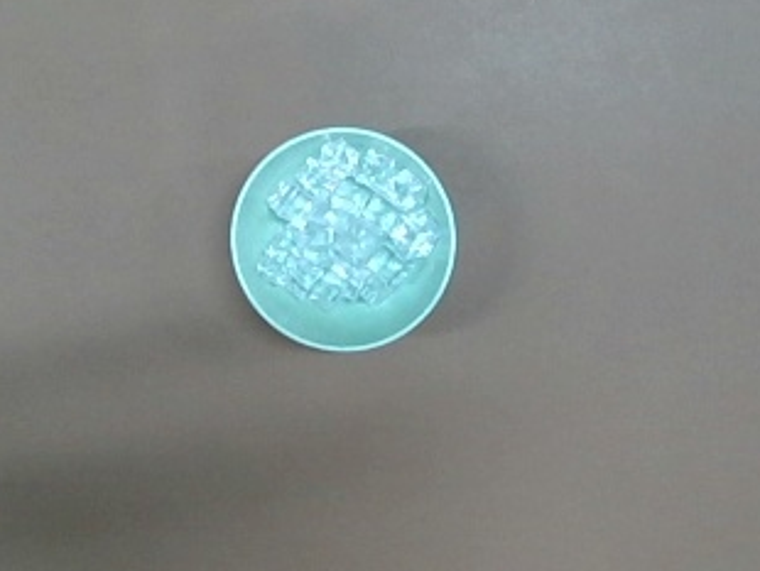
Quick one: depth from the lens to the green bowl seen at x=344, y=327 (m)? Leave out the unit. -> 0.597
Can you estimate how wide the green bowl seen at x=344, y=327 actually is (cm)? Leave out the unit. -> 13.6
